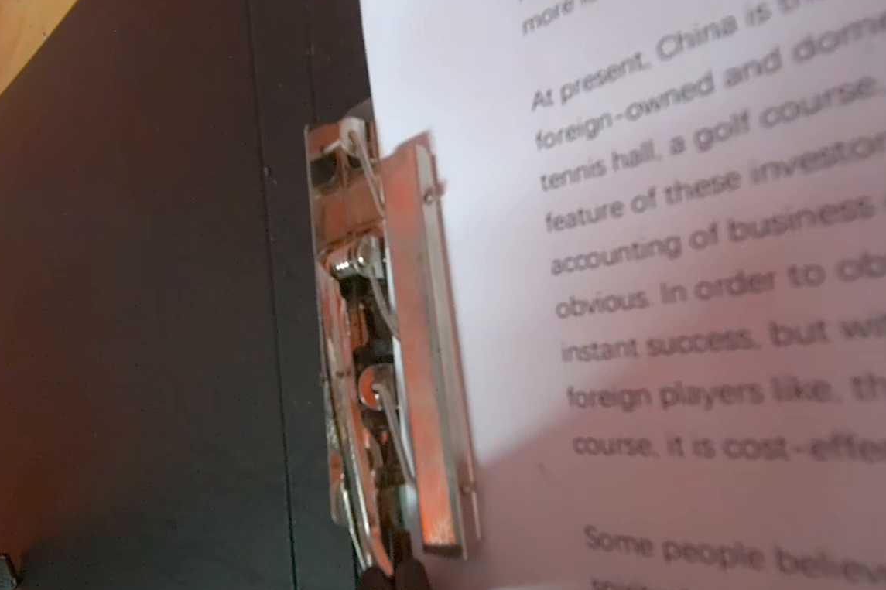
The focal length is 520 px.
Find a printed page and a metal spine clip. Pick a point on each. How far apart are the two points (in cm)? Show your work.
Printed page: pixel (777, 80), depth ≈ 6.8 cm
Metal spine clip: pixel (400, 457), depth ≈ 10.1 cm
Difference in the image plane ≈ 7.5 cm
Depth difference = 10.1 - 6.8 = 3.3 cm
Straight-line distance = sqrt(difference in the image plane^2 + depth difference^2) = sqrt(7.5^2 + 3.3^2) = 8.2 cm
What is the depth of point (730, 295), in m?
0.070
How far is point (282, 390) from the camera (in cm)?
12.7
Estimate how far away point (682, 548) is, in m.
0.072
